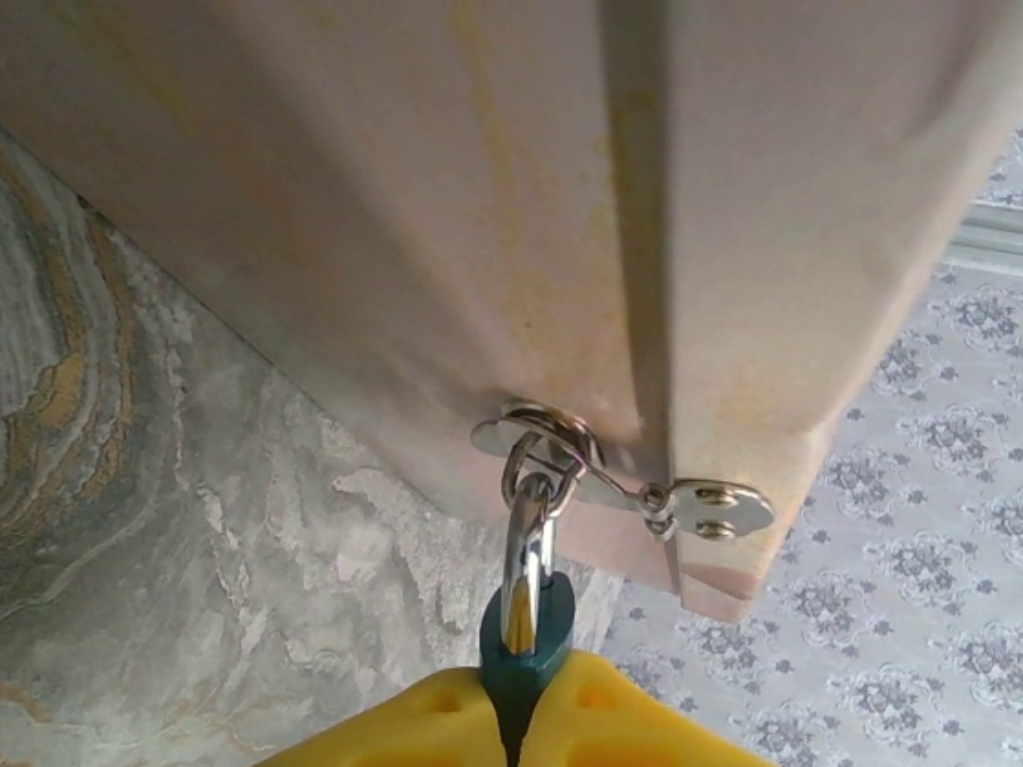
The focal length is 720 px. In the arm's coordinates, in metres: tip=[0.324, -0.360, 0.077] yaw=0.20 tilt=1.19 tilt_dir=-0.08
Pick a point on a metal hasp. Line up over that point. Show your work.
Metal hasp: at (560, 447)
Where the gripper would land: (158, 570)
Gap right in the image: about 0.023 m
Gap up in the image: about 0.026 m
Image right, in the arm's axes = (cos(yaw), sin(yaw)) = (cos(0.20), sin(0.20)) = (0.980, 0.199)
Image up, in the arm's axes = (-sin(yaw), cos(yaw)) = (-0.199, 0.980)
Move = gap right * image right + gap up * image up = 0.023 * (0.980, 0.199) + 0.026 * (-0.199, 0.980) = (0.017, 0.030) m
Goal = tip + move = (0.324, -0.360) + (0.017, 0.030) = (0.341, -0.330) m
Distance to move = sqrt(0.017^2 + 0.030^2) = 0.034 m
Lined up before the move (within 0.02 m)? 0.034 >= 0.02, so no
